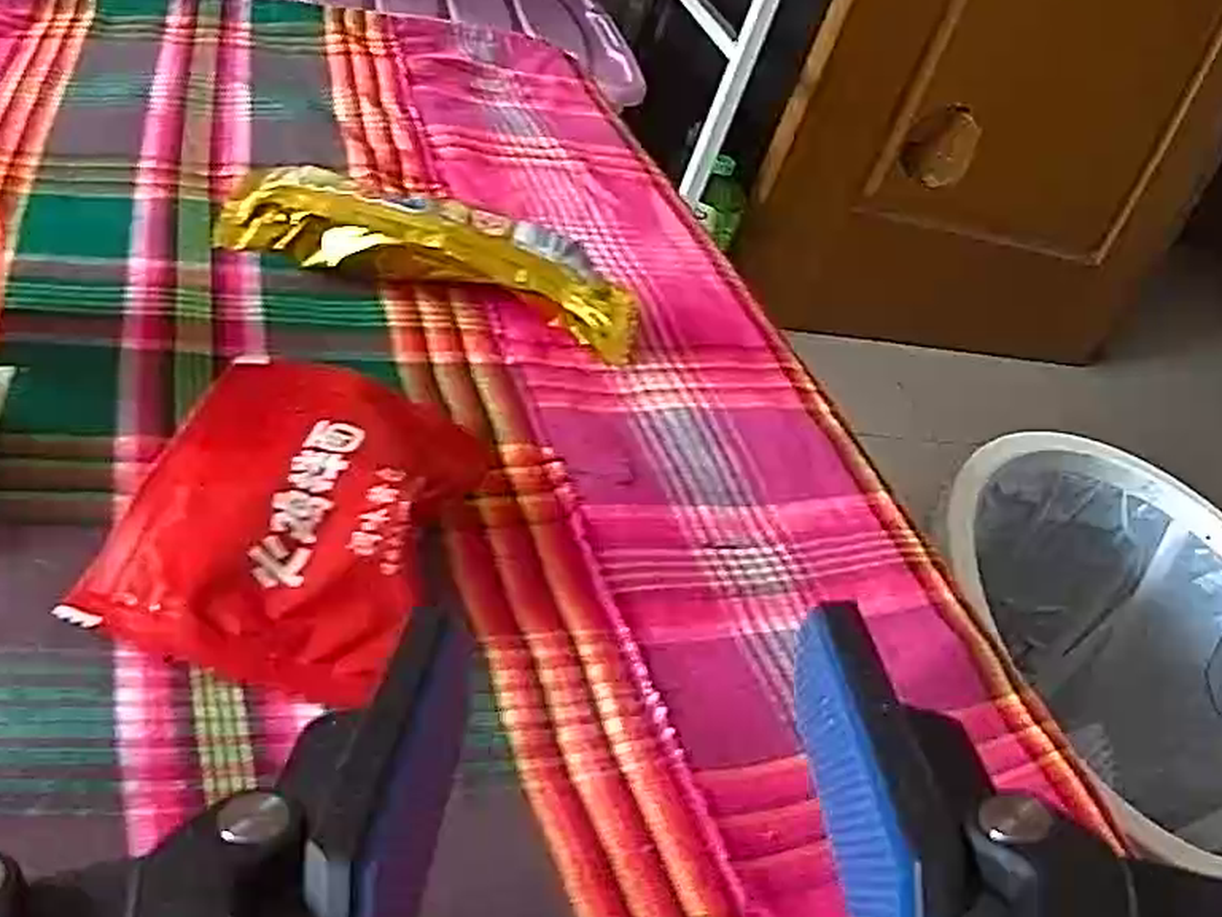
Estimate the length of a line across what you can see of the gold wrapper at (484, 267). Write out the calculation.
Actual span ≈ 12.8 cm
Opposite edges: (235, 194), (636, 313)
Span in pixels = √((636 − 235)² + (313 − 194)²) = 418 px
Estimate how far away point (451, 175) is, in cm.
35.3
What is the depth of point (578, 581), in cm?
22.3
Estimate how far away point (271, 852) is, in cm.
7.0
